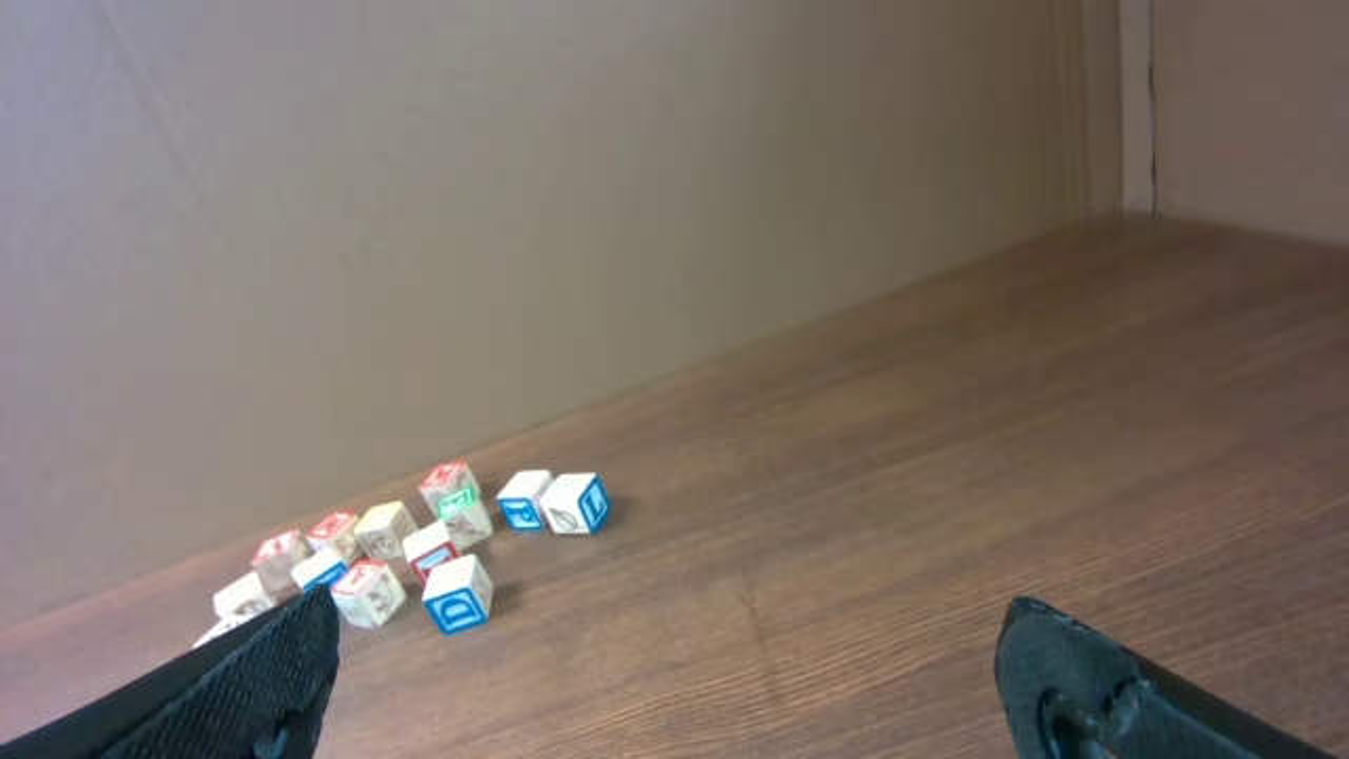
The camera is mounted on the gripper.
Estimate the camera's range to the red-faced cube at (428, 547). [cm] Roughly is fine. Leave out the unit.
45
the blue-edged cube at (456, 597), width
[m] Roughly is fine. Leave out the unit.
0.04
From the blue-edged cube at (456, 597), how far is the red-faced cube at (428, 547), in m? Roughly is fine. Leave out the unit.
0.06
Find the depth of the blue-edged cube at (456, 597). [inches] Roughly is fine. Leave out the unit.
16
